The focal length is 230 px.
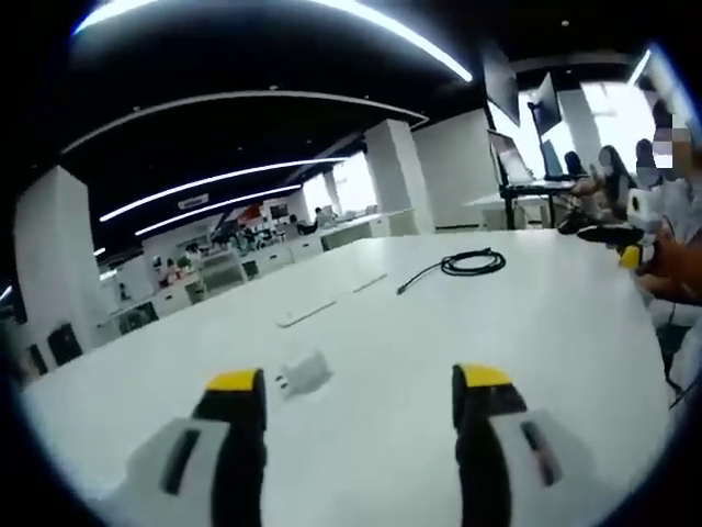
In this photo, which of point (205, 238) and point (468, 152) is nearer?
point (468, 152)

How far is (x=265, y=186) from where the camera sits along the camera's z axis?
5830 millimetres

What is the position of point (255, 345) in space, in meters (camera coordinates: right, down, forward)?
(-0.180, 0.147, 0.370)

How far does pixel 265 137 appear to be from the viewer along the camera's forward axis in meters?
3.51

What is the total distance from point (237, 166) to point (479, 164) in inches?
201.62

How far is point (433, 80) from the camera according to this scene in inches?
108.93

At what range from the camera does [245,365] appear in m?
0.31

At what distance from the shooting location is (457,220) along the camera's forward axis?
479.9 cm

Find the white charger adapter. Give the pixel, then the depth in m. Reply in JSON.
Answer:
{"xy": [302, 373], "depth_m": 0.237}

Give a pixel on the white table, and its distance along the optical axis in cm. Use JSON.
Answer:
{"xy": [528, 329], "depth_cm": 21.8}

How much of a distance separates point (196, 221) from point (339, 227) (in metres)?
4.59

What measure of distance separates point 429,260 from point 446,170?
16.015ft

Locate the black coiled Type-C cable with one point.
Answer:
(471,261)

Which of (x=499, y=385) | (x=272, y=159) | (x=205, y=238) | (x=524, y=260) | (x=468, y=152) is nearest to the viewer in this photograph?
(x=499, y=385)

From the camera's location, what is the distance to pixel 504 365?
18.6 centimetres

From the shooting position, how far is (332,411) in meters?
0.20

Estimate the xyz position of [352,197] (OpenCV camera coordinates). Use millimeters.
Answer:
(-65, -1703, 5788)

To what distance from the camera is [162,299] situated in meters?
1.59

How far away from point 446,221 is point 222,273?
4.72 m

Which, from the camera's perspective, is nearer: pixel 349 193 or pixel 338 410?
pixel 338 410
